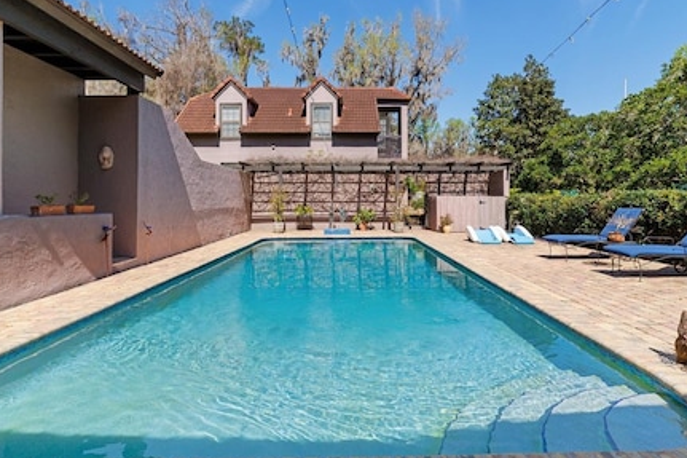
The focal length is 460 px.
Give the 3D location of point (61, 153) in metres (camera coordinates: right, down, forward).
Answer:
(-4.93, -1.33, 8.06)

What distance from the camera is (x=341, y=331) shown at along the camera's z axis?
223 inches

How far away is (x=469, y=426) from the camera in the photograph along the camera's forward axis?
3.23m

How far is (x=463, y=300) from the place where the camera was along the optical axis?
7.02m

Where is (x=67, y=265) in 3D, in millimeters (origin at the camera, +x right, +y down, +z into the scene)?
(-3847, 499, 6517)

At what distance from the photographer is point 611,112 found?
59.0 ft

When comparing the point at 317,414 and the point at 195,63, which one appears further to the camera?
the point at 195,63

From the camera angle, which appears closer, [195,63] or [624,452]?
[624,452]

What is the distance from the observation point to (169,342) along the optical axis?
5.20 metres

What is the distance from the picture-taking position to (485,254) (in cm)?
1062

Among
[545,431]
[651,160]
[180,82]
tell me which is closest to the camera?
[545,431]

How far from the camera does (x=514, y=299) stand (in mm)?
6172

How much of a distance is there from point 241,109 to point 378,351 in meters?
17.1

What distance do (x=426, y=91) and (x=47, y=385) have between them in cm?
2790

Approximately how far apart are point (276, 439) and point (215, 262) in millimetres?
7258

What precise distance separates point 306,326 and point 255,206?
13006 millimetres

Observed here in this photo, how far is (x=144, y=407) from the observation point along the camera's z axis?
364cm

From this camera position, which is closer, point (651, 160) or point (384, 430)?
point (384, 430)

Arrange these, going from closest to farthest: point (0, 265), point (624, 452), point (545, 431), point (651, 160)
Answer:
point (624, 452)
point (545, 431)
point (0, 265)
point (651, 160)

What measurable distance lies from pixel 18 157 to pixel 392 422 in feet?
23.0

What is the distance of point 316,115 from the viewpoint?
1987 cm

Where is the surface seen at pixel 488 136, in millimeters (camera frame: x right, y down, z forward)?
(9720, -6213, 29869)

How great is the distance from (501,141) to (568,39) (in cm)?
1823
